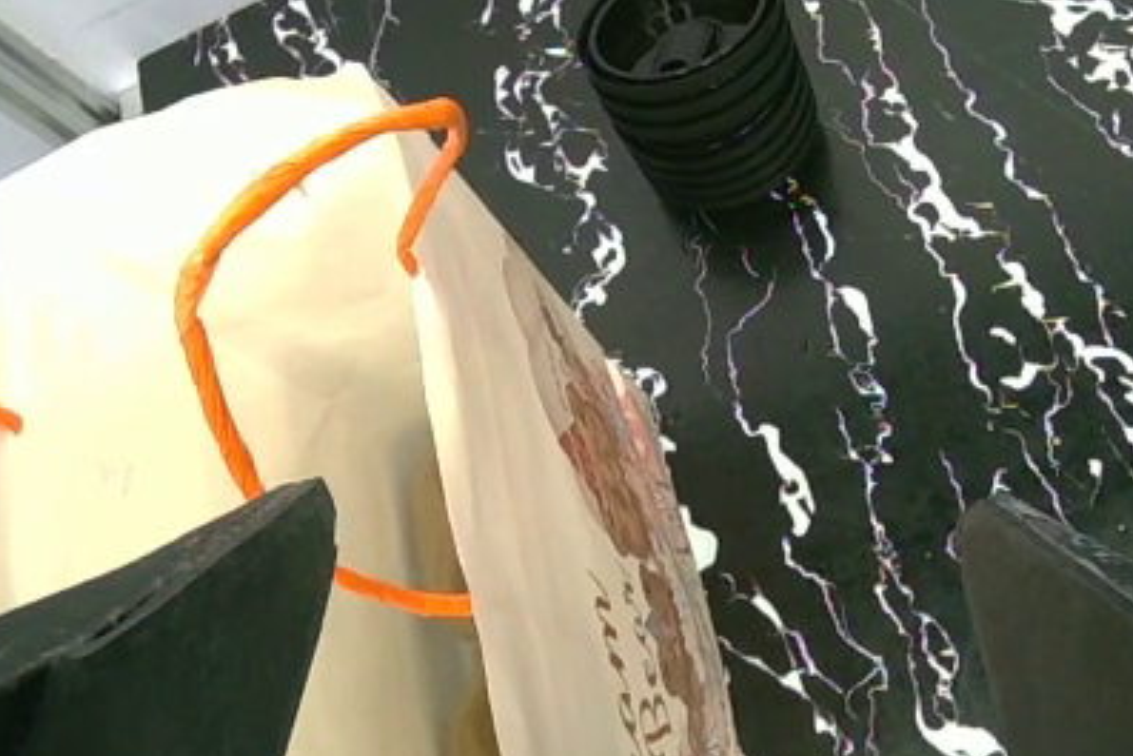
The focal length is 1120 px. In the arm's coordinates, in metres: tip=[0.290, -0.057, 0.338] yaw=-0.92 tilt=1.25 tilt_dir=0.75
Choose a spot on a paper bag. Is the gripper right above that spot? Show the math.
Paper bag: at (363, 375)
Spot straight below the gripper: (877, 711)
Offset right in the picture ≈ -0.180 m
Offset up in the picture ≈ 0.120 m
Picture right, in the arm's axes = (cos(yaw), sin(yaw)) = (cos(-0.92), sin(-0.92)) = (0.606, -0.796)
Picture up, in the arm's axes = (-sin(yaw), cos(yaw)) = (0.796, 0.606)
Move = offset right × picture right + offset up × picture up = -0.180 × (0.606, -0.796) + 0.120 × (0.796, 0.606) = (-0.014, 0.216) m
Goal = tip + move = (0.290, -0.057) + (-0.014, 0.216) = (0.276, 0.159) m
Distance to move = √((-0.014)² + 0.216²) = 0.216 m
Lined up (within 0.02 m)? 0.216 ≥ 0.02, so no
